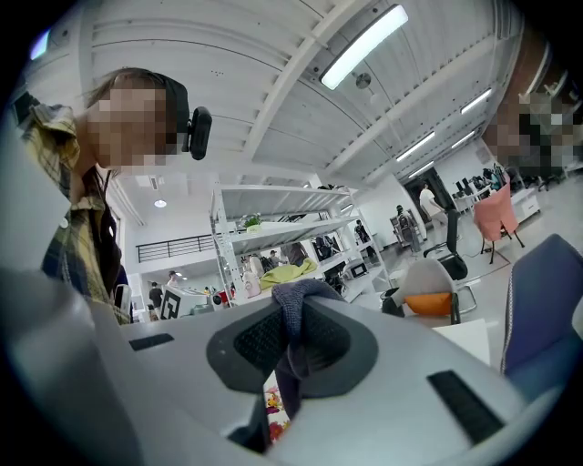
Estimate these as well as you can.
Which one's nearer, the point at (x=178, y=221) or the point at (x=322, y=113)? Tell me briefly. The point at (x=322, y=113), by the look of it.
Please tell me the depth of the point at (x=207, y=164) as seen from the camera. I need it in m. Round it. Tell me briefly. Depth: 1.5 m.
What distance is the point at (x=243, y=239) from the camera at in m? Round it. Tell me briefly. 0.9 m.
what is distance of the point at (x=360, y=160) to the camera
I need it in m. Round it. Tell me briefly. Approximately 3.2 m.
